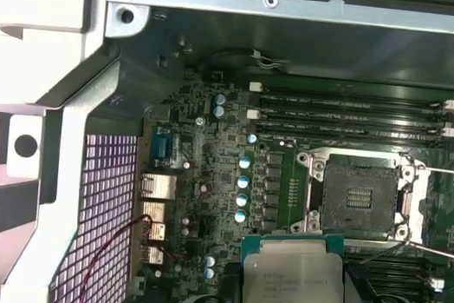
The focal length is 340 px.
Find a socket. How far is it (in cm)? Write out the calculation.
Pixel: (355, 196)
Edges: (324, 198), (396, 203)
Apparent size = sqrt((396 - 324)^2 + (203 - 198)^2) = 72 px
Actual size: about 5.8 cm
Distance from the camera = focal length * actual size / apparent size = 340 * 5.8 / 72 = 27.4 cm
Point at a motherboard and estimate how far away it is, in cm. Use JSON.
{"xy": [213, 193], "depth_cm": 27.1}
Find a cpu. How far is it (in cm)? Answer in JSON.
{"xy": [292, 286], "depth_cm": 14.8}
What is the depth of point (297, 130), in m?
0.269
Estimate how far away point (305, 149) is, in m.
0.271
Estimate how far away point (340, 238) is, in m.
0.158
